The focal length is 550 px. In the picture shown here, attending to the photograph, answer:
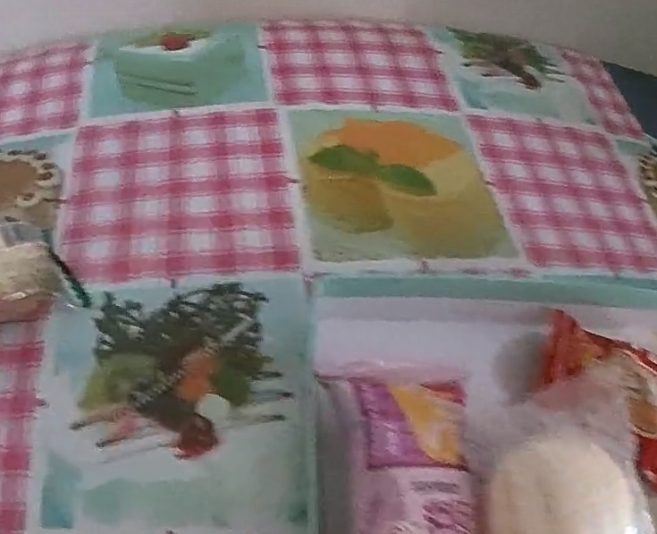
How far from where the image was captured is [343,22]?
15.74 inches

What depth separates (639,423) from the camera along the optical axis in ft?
0.640

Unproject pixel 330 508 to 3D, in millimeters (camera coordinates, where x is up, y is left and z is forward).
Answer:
(-80, -3, 173)

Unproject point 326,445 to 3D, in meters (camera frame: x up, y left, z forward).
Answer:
(-0.061, 0.000, 0.186)

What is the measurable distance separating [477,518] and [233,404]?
110 mm

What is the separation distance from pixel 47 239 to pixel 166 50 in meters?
0.168

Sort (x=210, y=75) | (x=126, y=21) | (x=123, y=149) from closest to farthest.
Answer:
1. (x=123, y=149)
2. (x=210, y=75)
3. (x=126, y=21)

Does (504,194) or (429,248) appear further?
(504,194)

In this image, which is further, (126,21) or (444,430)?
(126,21)

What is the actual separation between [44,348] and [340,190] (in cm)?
17.4

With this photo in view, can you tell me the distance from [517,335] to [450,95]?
7.24 inches

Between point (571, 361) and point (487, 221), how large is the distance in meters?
0.101

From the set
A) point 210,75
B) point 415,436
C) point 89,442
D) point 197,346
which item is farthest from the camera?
point 210,75

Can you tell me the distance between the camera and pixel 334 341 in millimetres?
238

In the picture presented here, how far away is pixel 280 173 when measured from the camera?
0.305m

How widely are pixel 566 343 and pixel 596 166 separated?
6.91 inches

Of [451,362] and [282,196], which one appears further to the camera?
[282,196]

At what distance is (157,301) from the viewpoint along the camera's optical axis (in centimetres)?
24.9

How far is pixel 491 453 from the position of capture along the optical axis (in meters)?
0.183

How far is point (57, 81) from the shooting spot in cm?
33.5

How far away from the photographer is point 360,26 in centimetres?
39.6

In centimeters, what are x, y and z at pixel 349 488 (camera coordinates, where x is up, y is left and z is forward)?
(-7.2, -0.9, 17.3)

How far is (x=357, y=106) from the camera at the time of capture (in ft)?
1.126
